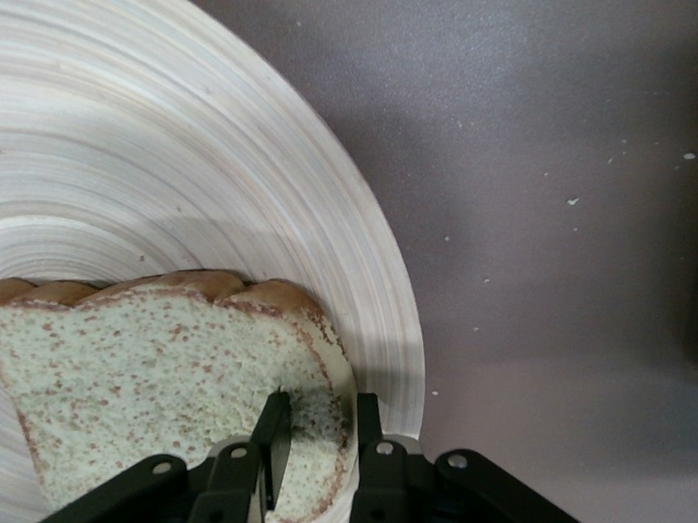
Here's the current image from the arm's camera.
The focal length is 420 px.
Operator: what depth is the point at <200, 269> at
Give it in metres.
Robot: 0.17
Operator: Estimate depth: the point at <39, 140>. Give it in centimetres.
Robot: 15
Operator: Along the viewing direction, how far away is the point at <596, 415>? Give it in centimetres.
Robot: 21
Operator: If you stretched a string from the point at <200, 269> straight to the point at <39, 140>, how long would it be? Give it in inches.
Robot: 3
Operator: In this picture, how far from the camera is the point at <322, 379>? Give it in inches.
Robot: 6
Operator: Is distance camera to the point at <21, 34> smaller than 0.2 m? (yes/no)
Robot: Yes
